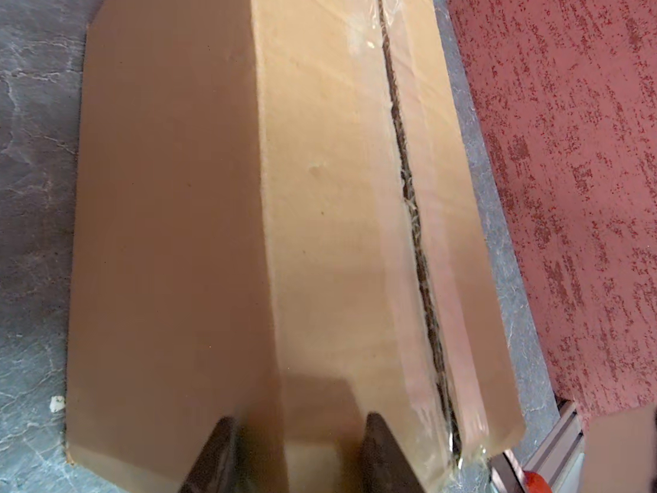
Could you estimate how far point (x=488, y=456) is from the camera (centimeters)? about 14.8 cm
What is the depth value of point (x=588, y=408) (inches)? about 26.6 in
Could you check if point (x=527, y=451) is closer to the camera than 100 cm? yes
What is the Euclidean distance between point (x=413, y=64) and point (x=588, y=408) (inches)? about 27.4 in
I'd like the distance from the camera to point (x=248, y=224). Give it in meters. about 0.096 m
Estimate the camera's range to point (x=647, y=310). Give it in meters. about 0.614 m
